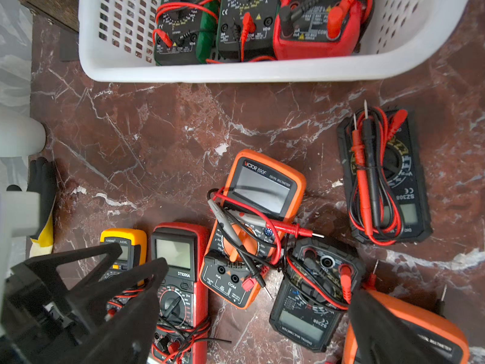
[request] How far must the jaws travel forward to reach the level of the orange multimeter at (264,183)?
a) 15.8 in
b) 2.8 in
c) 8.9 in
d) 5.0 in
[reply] d
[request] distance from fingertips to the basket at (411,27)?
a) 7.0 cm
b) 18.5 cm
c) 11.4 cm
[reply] b
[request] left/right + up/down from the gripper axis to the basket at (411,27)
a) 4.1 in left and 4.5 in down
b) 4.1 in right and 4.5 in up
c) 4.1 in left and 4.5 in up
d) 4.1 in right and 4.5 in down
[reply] b
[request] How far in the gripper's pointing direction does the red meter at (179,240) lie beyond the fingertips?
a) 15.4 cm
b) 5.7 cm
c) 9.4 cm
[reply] a
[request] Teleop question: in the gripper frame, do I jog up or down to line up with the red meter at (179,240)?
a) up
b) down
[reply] b
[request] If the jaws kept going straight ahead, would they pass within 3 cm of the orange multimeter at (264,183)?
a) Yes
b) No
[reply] a
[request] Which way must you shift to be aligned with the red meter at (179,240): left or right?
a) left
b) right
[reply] a
